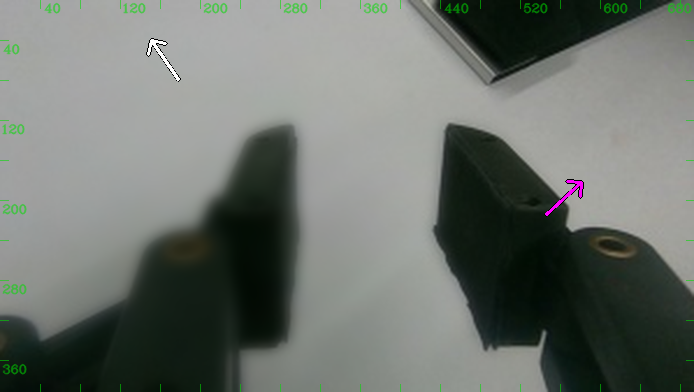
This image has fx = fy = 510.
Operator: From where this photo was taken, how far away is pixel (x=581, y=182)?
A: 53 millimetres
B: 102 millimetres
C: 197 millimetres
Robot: C
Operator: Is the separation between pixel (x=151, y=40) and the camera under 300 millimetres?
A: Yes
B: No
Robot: A
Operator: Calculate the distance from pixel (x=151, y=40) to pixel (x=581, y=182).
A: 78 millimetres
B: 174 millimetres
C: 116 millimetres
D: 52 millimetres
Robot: B
